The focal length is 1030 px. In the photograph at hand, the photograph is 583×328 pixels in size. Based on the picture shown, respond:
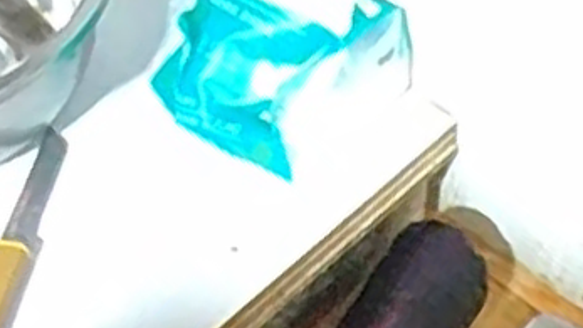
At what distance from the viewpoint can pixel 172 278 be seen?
51.0 centimetres

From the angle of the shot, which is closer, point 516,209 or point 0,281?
point 0,281

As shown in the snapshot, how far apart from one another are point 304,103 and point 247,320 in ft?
0.371

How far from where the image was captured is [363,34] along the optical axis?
52.3 centimetres

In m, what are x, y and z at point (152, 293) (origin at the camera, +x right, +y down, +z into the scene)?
(-0.068, 0.063, 0.504)

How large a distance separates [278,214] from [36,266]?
0.403 ft

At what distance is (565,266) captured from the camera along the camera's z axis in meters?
0.570

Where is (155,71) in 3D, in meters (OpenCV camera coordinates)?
(-0.076, -0.051, 0.576)

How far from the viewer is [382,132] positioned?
54.4 cm

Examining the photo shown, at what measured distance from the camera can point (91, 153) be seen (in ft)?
1.836

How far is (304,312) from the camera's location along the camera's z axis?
1.821 ft

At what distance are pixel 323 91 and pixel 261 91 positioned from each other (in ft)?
0.106

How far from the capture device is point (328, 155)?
0.529m

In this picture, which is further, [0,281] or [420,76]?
[420,76]

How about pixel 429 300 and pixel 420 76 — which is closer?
pixel 429 300

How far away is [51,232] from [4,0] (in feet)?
0.558

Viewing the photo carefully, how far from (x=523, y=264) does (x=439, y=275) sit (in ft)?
0.295

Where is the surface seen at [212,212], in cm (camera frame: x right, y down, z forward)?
(-4.1, 2.5, 53.1)

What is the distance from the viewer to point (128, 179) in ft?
1.797

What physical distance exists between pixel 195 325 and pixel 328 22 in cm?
16.3

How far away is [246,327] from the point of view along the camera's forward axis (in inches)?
20.04
